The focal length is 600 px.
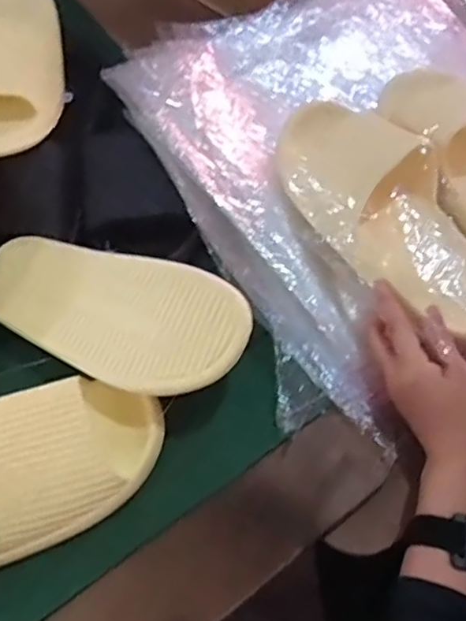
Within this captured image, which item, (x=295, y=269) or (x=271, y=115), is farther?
(x=271, y=115)

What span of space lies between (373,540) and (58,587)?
23.3cm

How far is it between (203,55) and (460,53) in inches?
10.09

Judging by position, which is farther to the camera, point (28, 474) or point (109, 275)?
point (109, 275)

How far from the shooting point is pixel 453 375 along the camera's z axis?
0.428m

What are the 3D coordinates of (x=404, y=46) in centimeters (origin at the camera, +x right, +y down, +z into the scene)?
(17.0, -26.0, 58.9)

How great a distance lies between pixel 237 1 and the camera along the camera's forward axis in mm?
715

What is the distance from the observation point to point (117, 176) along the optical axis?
1.757 ft

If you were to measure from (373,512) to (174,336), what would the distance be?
0.675ft

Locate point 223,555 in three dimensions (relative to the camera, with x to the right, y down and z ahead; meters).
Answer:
(-0.006, 0.183, 0.444)

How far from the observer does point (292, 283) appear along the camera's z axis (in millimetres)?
494

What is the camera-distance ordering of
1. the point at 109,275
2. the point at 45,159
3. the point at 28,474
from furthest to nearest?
1. the point at 45,159
2. the point at 109,275
3. the point at 28,474

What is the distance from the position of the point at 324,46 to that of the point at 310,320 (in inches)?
11.18

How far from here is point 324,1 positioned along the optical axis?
610mm

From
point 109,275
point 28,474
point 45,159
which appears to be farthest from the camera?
point 45,159

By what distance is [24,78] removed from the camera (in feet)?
1.778

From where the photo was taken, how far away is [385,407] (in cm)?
47.3

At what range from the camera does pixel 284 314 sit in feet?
1.624

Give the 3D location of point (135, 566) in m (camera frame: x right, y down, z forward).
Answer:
(-0.071, 0.191, 0.452)

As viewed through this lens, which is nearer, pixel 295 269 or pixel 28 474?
pixel 28 474

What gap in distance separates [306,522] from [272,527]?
0.026 m

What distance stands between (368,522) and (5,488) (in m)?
0.262

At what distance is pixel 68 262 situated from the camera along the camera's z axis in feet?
1.665
